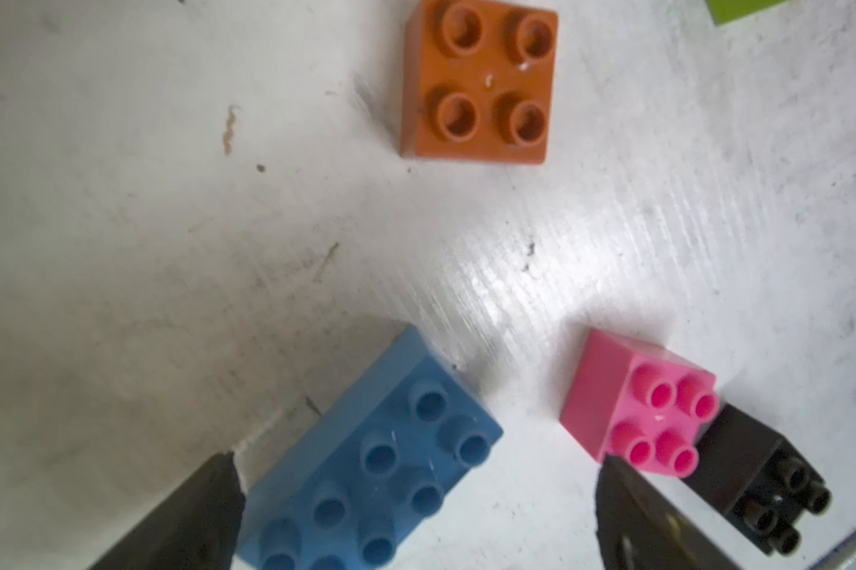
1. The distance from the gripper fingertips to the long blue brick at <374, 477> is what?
10 mm
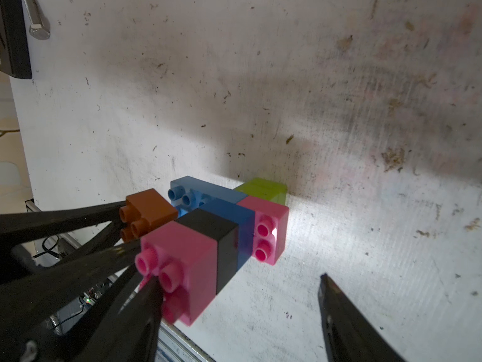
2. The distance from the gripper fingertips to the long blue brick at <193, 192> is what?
87 mm
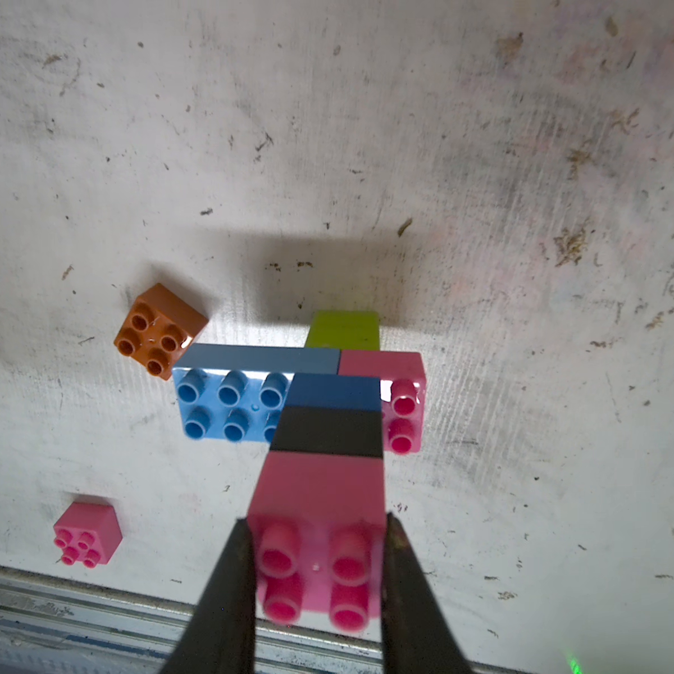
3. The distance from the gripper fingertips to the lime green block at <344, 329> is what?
95 mm
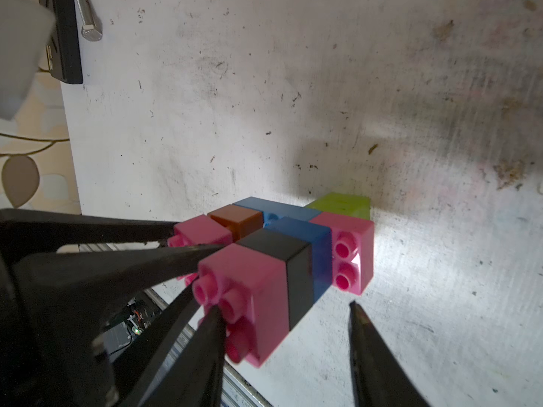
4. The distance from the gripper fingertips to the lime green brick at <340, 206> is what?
89 mm
